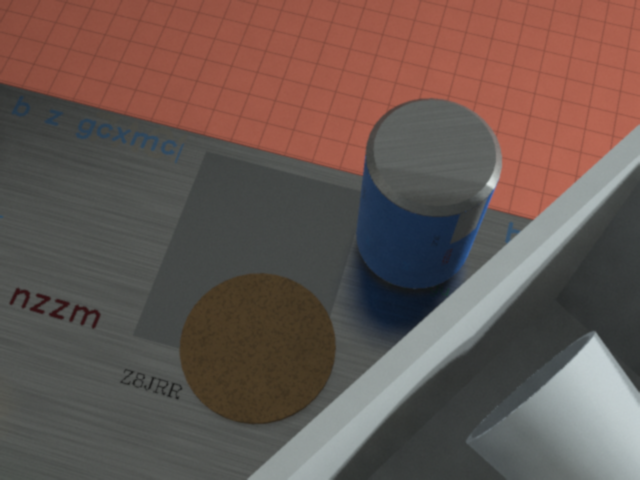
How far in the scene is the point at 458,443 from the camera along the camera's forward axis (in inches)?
20.07

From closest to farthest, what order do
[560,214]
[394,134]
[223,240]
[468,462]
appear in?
[560,214] < [394,134] < [468,462] < [223,240]

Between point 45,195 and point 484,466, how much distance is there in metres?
0.329

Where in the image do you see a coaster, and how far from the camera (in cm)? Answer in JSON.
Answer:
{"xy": [257, 348], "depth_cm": 53.2}

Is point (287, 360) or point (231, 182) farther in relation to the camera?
point (231, 182)

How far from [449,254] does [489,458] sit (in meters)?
0.171

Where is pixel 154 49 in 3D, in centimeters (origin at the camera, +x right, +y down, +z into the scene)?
(-33.4, -38.4, 175.9)

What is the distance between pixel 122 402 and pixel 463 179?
0.788 ft

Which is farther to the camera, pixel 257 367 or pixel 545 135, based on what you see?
pixel 545 135

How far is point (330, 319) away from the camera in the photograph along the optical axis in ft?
1.772

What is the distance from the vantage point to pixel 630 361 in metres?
0.525

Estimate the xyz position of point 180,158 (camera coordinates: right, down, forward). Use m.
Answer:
(-0.095, -0.055, 0.592)

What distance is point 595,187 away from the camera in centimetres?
33.6

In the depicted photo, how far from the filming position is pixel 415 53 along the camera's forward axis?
176.3cm

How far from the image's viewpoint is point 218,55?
1755 millimetres

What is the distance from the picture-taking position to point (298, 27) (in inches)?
70.34

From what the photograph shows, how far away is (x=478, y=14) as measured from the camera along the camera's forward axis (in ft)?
5.928

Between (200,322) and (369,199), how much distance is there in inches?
5.32
